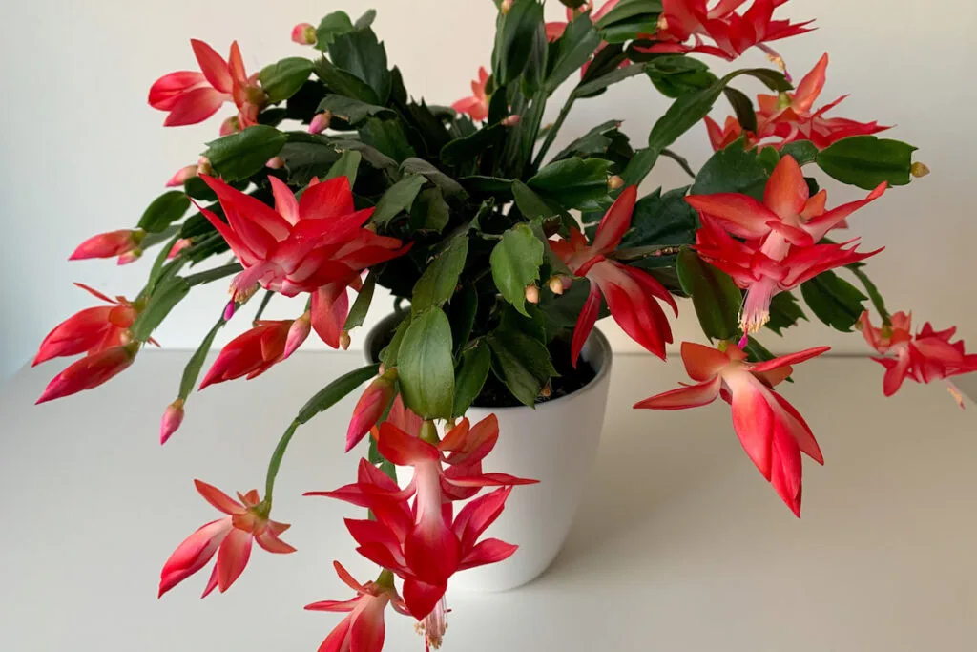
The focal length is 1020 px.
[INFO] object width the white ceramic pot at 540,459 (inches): 5.1
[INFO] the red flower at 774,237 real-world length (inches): 2.9
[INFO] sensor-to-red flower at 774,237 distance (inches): 15.9
